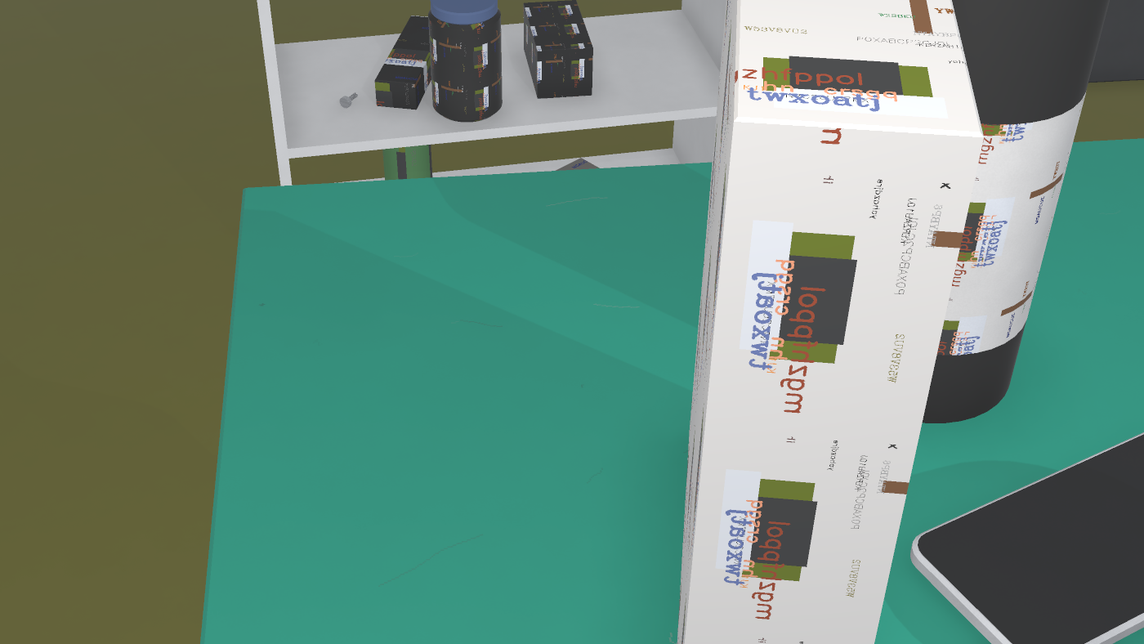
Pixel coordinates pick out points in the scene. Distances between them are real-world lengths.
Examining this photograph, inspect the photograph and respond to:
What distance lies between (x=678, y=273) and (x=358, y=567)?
247 millimetres

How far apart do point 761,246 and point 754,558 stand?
0.10m

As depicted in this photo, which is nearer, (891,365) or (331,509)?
(891,365)

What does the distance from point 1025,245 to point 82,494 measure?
4.114ft

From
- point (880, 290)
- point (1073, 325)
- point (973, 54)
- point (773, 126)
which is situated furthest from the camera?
point (1073, 325)

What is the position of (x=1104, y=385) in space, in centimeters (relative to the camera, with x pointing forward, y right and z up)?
(68.3, 24.9, -3.0)

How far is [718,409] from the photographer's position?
369 mm

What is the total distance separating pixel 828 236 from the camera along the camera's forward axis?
33.4 cm

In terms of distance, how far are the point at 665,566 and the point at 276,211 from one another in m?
0.32

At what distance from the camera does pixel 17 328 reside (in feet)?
6.02

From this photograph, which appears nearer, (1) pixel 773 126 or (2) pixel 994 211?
(1) pixel 773 126

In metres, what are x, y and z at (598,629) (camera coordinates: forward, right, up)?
(0.563, 0.010, -0.119)

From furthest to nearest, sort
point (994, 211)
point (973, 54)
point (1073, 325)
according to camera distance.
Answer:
point (1073, 325) > point (994, 211) > point (973, 54)

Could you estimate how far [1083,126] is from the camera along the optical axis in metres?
2.27

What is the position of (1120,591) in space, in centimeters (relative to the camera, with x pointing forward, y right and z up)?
(57.2, 21.5, -10.5)

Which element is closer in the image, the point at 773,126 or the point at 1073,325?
the point at 773,126

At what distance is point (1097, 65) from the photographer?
7.737ft

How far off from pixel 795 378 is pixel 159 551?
1.30 meters

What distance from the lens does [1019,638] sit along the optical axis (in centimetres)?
55.2

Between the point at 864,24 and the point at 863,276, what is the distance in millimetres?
63

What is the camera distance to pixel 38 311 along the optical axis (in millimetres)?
1863

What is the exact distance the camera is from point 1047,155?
1.907 ft

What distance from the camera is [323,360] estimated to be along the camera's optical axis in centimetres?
68.9
